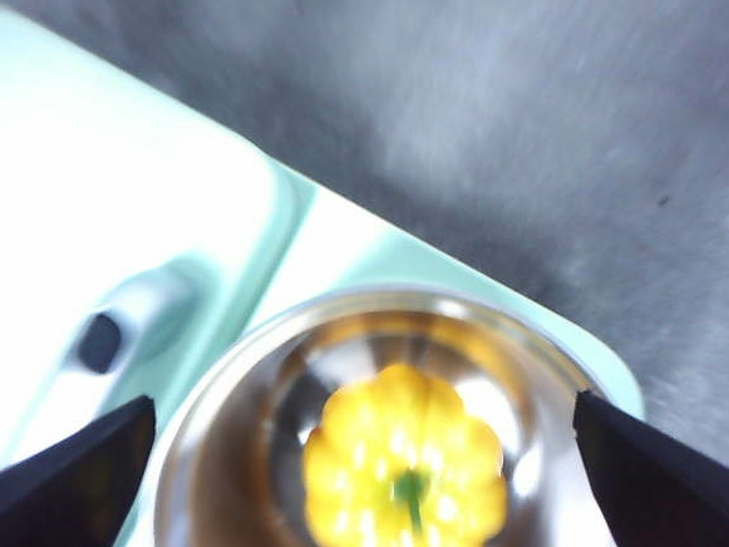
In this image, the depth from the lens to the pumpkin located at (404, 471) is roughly 8.0 in.
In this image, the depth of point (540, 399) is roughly 7.1 in.
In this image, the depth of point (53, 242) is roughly 8.8 in.
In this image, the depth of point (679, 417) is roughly 12.0 in.
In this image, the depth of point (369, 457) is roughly 8.0 in.
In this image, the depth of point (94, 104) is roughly 8.9 in.
